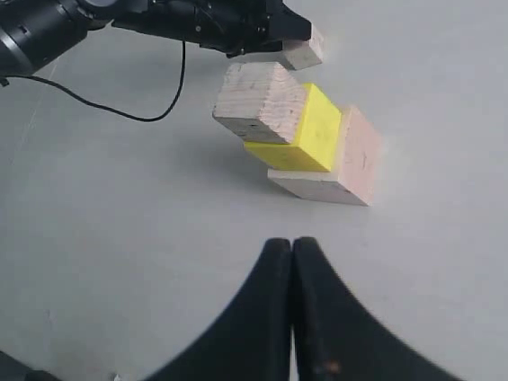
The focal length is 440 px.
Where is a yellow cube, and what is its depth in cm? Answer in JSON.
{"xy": [310, 152], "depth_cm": 37.0}
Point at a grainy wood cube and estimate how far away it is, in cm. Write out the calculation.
Position in the image: (261, 102)
Edge pixels: (221, 89), (300, 114)
Size in pixels = sqrt((300 - 221)^2 + (114 - 89)^2) = 83 px
True size ≈ 6.6 cm
Distance from the camera = focal length * true size / size in pixels = 440 * 6.6 / 83 = 35.0 cm
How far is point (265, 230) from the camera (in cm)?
51.0
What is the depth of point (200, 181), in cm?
59.2
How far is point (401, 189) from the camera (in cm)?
44.7
